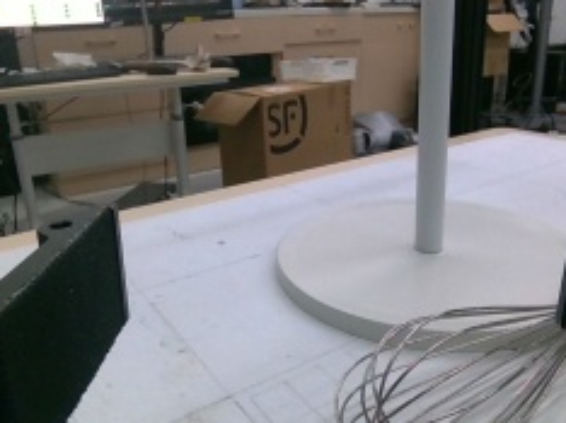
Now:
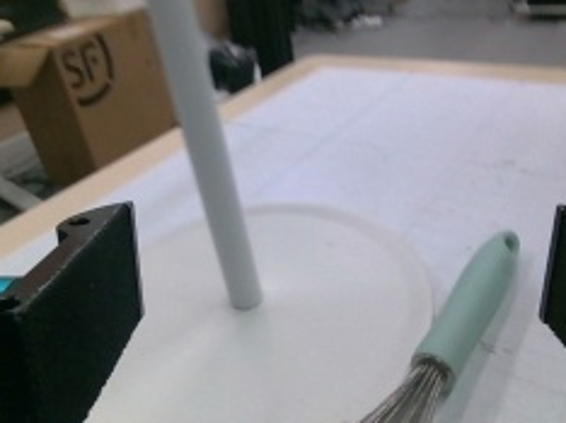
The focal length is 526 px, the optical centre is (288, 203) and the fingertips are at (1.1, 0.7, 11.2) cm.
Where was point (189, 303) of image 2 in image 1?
[378, 242]
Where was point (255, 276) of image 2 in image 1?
[441, 235]
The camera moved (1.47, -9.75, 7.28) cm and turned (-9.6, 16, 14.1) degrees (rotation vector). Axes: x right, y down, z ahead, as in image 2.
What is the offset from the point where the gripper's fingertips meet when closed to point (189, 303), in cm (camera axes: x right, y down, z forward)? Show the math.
In image 1: (378, 242)
Lens distortion: small
With the camera's turn undone = (378, 242) rotated by (9.6, -16, -14.1) degrees = (227, 149)
Shift in y = 149 − 303 = -154 px
Pixels from centre = 149 − 203 = -54 px
Depth = (focal length × move down − pixels from centre × move ahead) ÷ shift = (526 × (-9.75) − (-54) × 7.28) ÷ (-154) = (-5128.5 − (-393.12)) ÷ (-154) = -4735.38 ÷ (-154) = 30.7 cm
Right of the camera = (x − centre x) × depth ÷ focal length = (189 − 288) × 30.7 ÷ 526 = -5.8 cm
Down from the camera = (y − centre y) × depth ÷ focal length = (303 − 203) × 30.7 ÷ 526 = 5.8 cm
From the fingertips = (right, down, depth) − fingertips = (-5.8, 5.8, 30.7) − (1.1, 0.7, 11.2) = (-6.9, 5.1, 19.5) cm
Would closing now pinch that exact spot? no
